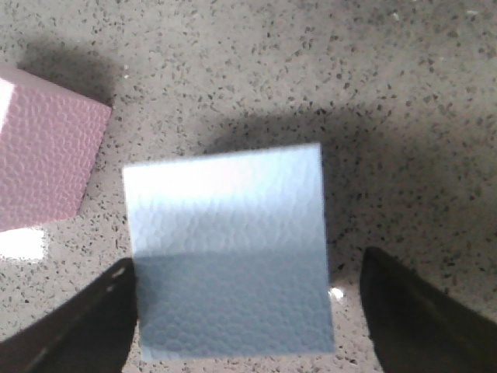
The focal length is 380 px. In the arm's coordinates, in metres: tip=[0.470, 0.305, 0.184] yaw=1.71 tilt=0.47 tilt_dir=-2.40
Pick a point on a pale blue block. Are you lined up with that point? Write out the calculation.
Pale blue block: at (228, 240)
Going straight down, the gripper lands at: (255, 282)
Offset right in the picture ≈ -0.006 m
Offset up in the picture ≈ 0.014 m
Picture right, in the arm's axes = (cos(yaw), sin(yaw)) = (cos(1.71), sin(1.71)) = (-0.139, 0.990)
Picture up, in the arm's axes = (-sin(yaw), cos(yaw)) = (-0.990, -0.139)
Move = offset right × picture right + offset up × picture up = -0.006 × (-0.139, 0.990) + 0.014 × (-0.990, -0.139) = (-0.013, -0.008) m
Goal = tip + move = (0.470, 0.305) + (-0.013, -0.008) = (0.457, 0.297) m
Length of the move = √((-0.013)² + (-0.008)²) = 0.015 m
Lined up (within 0.02 m)? 0.015 < 0.02, so yes
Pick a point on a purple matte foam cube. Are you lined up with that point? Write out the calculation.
Purple matte foam cube: at (52, 126)
Going straight down, the gripper lands at: (255, 282)
Offset right in the picture ≈ -0.089 m
Offset up in the picture ≈ 0.056 m
Picture right, in the arm's axes = (cos(yaw), sin(yaw)) = (cos(1.71), sin(1.71)) = (-0.139, 0.990)
Picture up, in the arm's axes = (-sin(yaw), cos(yaw)) = (-0.990, -0.139)
Move = offset right × picture right + offset up × picture up = -0.089 × (-0.139, 0.990) + 0.056 × (-0.990, -0.139) = (-0.043, -0.096) m
Goal = tip + move = (0.470, 0.305) + (-0.043, -0.096) = (0.427, 0.209) m
Length of the move = √((-0.043)² + (-0.096)²) = 0.105 m
Lined up (within 0.02 m)? 0.105 ≥ 0.02, so no
